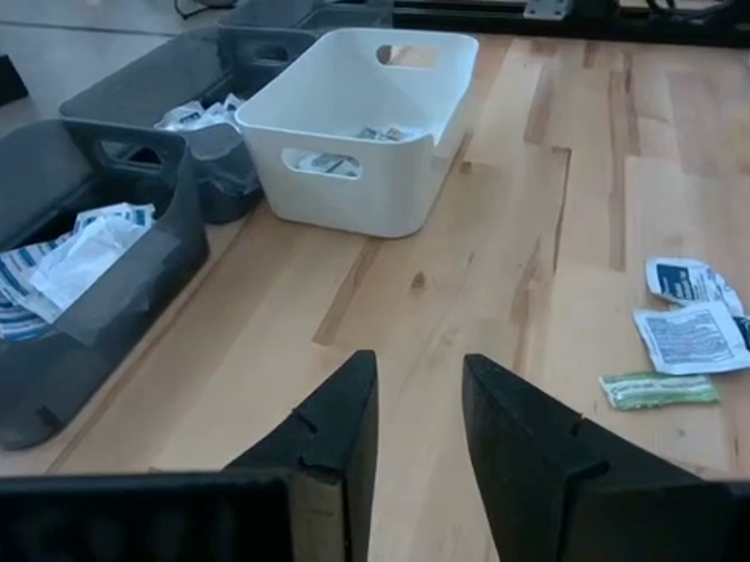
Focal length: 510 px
- the dark bin @ <14, 387> left or right of hand: Left
- the white packet @ <691, 336> left or right of hand: Right
- the dark bin @ <14, 387> axial distance ahead of gripper: 10.7cm
- Hand cam up/down from the gripper's centerline for the dark bin @ <14, 387>: Down
